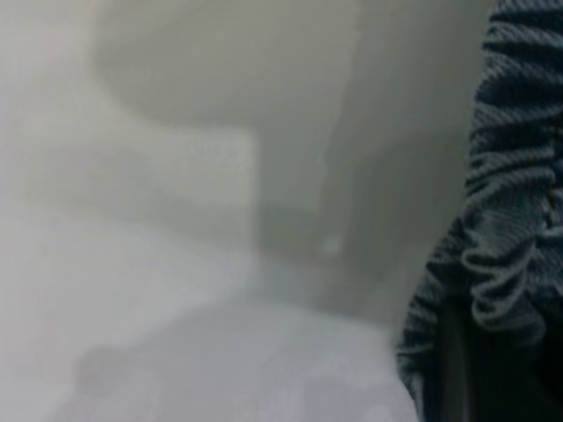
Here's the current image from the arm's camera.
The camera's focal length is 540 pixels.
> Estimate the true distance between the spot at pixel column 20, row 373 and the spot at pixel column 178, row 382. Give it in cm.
3.7 centimetres
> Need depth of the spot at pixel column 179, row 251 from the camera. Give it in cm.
12.7 centimetres
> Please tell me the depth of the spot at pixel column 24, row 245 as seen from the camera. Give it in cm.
12.3 centimetres
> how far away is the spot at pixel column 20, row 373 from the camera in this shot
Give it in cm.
12.9 centimetres
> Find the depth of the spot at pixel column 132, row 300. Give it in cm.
12.9 centimetres
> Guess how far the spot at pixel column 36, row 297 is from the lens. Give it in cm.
12.6 centimetres
